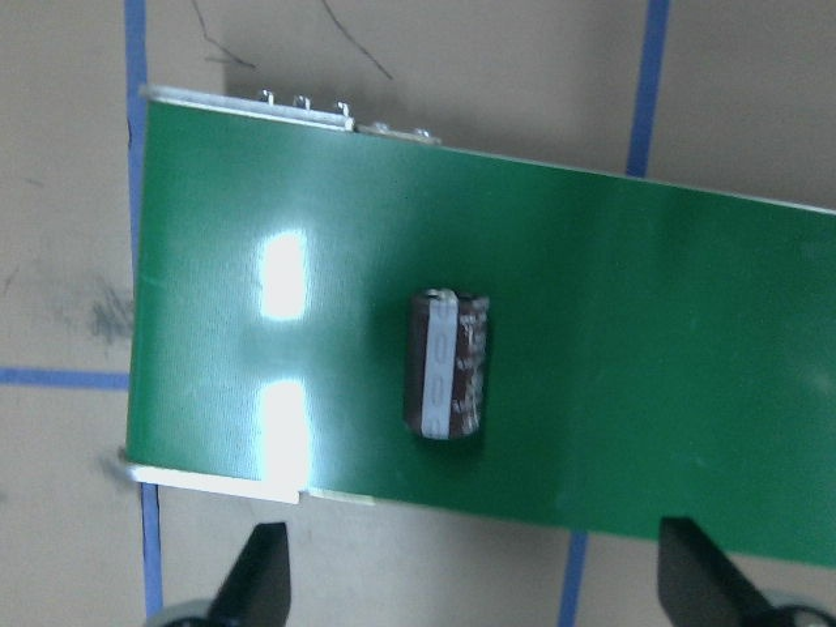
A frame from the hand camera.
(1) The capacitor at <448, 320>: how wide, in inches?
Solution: about 1.2 inches
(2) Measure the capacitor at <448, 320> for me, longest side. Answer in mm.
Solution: about 59 millimetres
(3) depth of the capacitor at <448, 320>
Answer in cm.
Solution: about 23.1 centimetres
